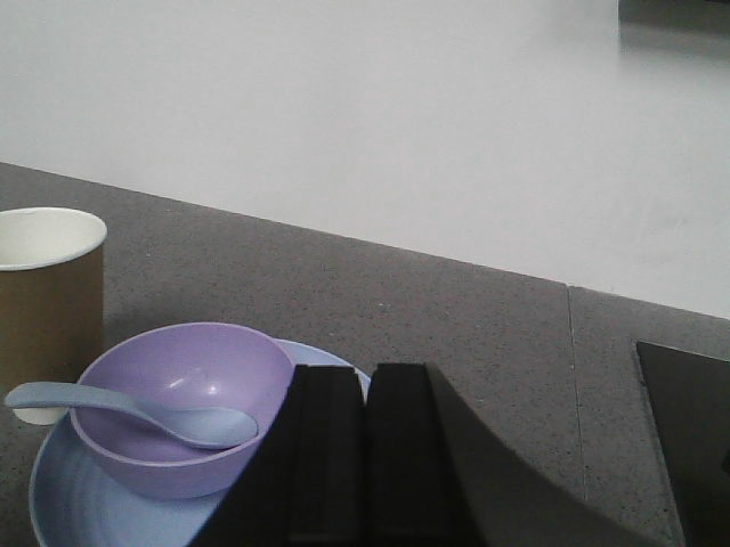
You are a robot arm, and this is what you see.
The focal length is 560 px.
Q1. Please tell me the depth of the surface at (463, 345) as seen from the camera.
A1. 0.521 metres.

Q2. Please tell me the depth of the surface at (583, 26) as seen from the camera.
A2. 0.556 metres.

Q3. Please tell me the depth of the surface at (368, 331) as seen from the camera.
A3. 0.526 metres.

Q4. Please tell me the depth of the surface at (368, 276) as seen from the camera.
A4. 0.621 metres.

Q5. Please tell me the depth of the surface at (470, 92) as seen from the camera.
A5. 0.605 metres.

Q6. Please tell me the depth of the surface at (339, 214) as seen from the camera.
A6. 0.703 metres.

